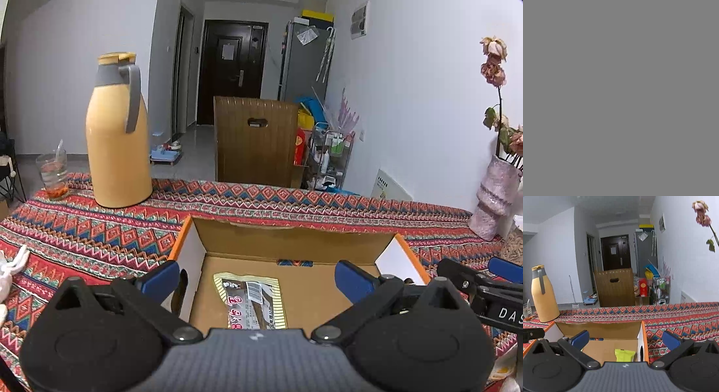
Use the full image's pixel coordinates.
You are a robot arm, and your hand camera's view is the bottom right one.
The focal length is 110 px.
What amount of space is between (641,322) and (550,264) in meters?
3.168

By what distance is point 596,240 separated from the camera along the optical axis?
403.6cm

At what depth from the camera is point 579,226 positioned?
2.547 m

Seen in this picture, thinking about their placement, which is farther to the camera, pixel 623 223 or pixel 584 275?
pixel 623 223

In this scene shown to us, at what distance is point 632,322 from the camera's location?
1.062ft

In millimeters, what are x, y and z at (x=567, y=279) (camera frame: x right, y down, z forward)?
(-1384, -410, 2684)

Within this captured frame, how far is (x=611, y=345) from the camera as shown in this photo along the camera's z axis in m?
0.323

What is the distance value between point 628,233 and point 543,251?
330.3 centimetres

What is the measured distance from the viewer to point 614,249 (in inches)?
177.32

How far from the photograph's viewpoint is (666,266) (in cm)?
198.2

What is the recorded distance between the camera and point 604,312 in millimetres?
566

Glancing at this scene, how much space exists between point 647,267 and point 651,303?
98.6 centimetres

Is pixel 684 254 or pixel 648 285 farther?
pixel 648 285

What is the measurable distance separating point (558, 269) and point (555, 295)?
75.3 centimetres

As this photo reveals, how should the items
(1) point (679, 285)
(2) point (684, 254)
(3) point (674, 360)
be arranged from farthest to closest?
(1) point (679, 285) → (2) point (684, 254) → (3) point (674, 360)

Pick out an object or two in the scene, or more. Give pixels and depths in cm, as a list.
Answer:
- yellow-green snack packet (624, 355): 26.2 cm

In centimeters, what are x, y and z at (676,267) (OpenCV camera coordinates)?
(81.0, -40.5, 149.3)

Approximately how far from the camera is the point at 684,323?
15.05 inches
